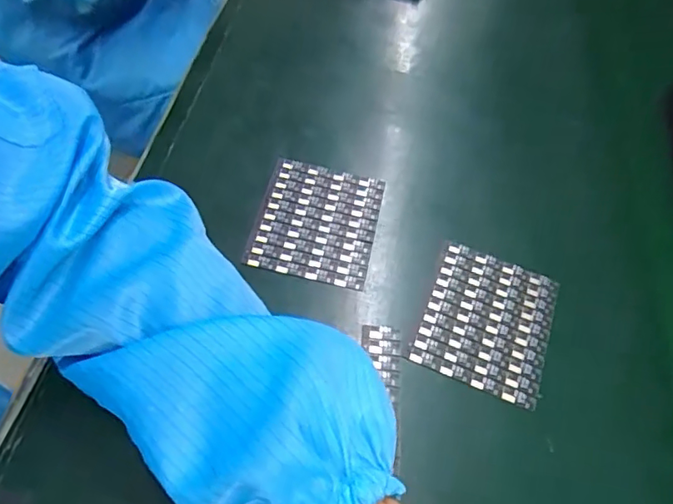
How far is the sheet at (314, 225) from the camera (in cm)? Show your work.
Opposite edges: (260, 210), (374, 237)
Physical size ≈ 8.3 cm
Size in pixels = √((374 - 260)² + (237 - 210)²) = 117 px
Focal length ≈ 550 px
Distance from the camera = focal length · physical size / size in pixels = 550 · 8.3 / 117 = 39.0 cm
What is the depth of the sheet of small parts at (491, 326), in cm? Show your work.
Opposite edges: (425, 306), (546, 351)
Physical size ≈ 8.4 cm
Size in pixels = √((546 - 425)² + (351 - 306)²) = 129 px
Distance from the camera = focal length · physical size / size in pixels = 550 · 8.4 / 129 = 35.8 cm
